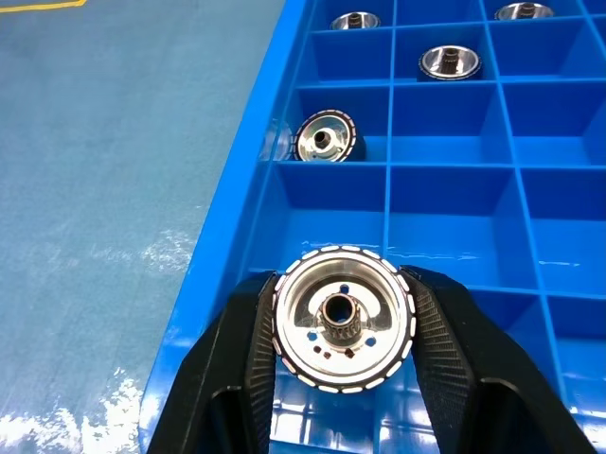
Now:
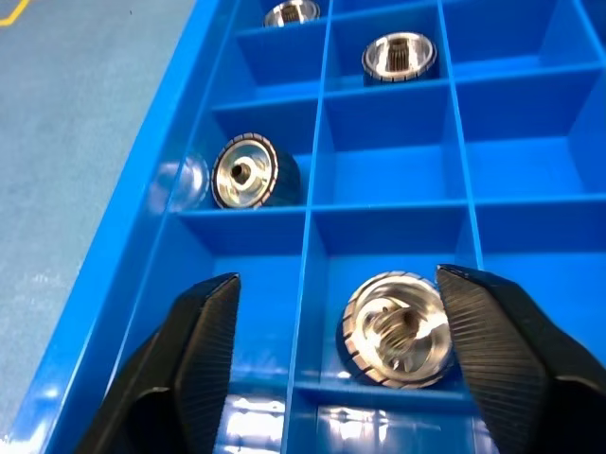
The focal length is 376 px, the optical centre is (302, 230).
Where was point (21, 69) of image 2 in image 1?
[93, 46]
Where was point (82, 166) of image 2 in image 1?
[158, 129]
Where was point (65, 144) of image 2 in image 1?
[140, 109]
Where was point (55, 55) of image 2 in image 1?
[125, 36]
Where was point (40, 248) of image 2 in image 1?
[121, 191]
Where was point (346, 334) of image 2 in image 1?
moved
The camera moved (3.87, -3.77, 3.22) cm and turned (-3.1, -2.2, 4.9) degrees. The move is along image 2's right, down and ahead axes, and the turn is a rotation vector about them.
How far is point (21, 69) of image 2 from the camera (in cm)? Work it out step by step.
Match in image 1: (93, 46)
Lens distortion: small
With the camera's turn undone = (93, 46) rotated by (3.1, 2.2, -4.9) degrees = (90, 43)
Parallax in x = 90 - 21 = 69 px
Pixels from centre = 90 - 302 = -212 px
Depth = (focal length * move right - pixels from centre * move ahead) / parallax = (376 * 3.87 - (-212) * 3.22) / 69 = (1455.12 - (-682.64)) / 69 = 2137.76 / 69 = 31.0 cm
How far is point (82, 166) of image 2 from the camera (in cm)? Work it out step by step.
Match in image 1: (158, 129)
Lens distortion: small
With the camera's turn undone = (158, 129) rotated by (3.1, 2.2, -4.9) degrees = (163, 121)
Parallax in x = 163 - 82 = 81 px
Pixels from centre = 163 - 302 = -139 px
Depth = (focal length * move right - pixels from centre * move ahead) / parallax = (376 * 3.87 - (-139) * 3.22) / 81 = (1455.12 - (-447.58)) / 81 = 1902.7 / 81 = 23.5 cm
